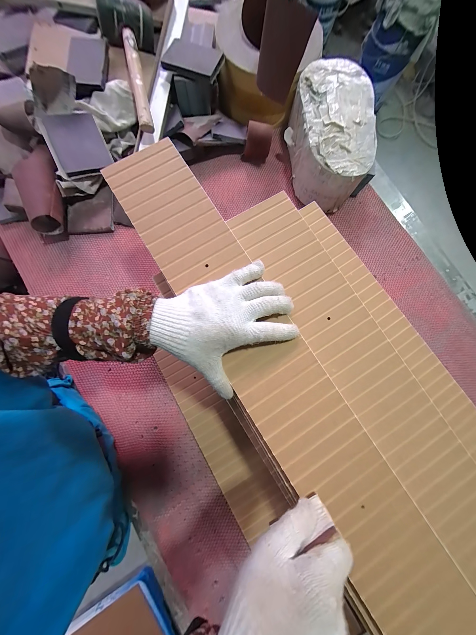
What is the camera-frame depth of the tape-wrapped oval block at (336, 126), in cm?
49.7
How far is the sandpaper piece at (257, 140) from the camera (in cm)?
52.1
